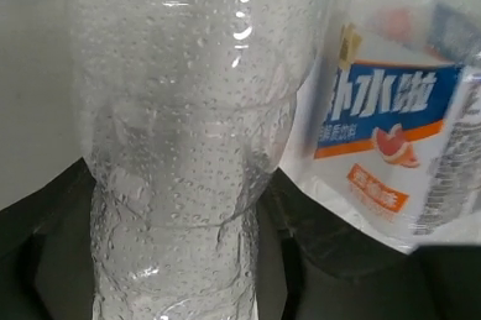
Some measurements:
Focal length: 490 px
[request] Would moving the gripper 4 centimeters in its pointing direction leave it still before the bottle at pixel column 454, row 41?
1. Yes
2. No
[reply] 2
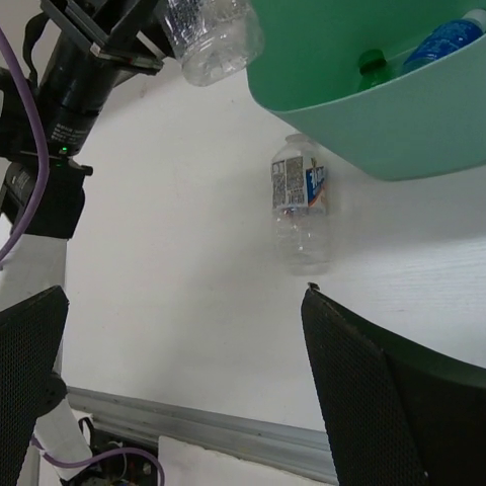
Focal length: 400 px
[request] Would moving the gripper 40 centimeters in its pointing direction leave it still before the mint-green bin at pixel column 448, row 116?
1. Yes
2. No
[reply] 2
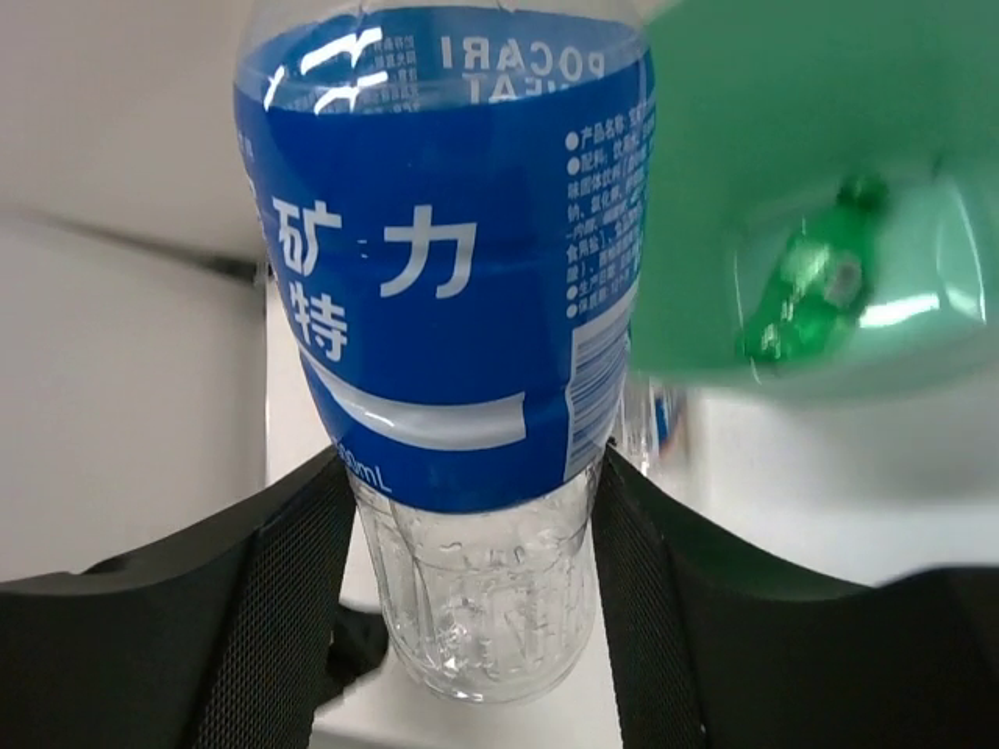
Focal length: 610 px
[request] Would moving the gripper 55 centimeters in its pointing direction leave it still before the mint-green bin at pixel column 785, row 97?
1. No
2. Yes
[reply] 1
